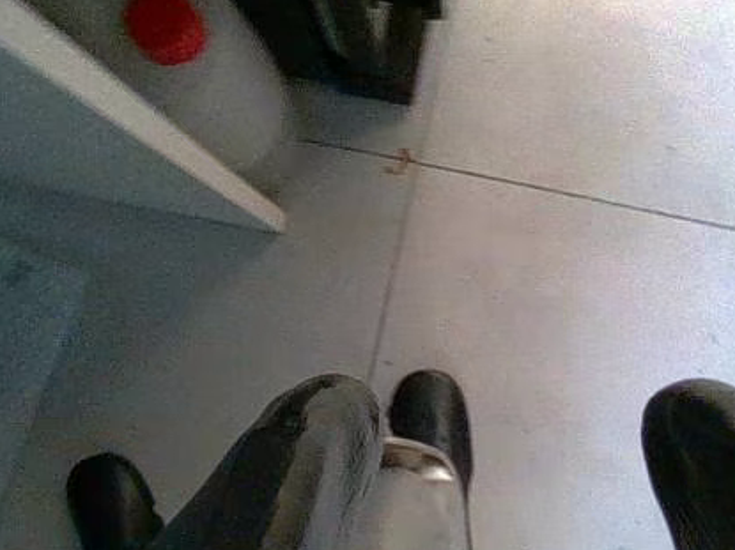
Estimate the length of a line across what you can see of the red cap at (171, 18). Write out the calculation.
True size ≈ 4.1 cm
Opposite edges: (139, 48), (191, 2)
Size in the image = √((191 - 139)² + (48 - 2)²) = 69 px
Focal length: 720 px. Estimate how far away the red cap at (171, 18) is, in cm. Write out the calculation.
Distance = focal length · true size / size in the image = 720 · 4.1 / 69 = 42.8 cm
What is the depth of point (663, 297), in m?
0.63
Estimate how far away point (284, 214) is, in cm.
63.8
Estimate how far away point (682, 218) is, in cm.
63.6
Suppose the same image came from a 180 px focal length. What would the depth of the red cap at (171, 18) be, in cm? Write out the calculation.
Distance = focal length · true size / size in the image = 180 · 4.1 / 69 = 10.7 cm
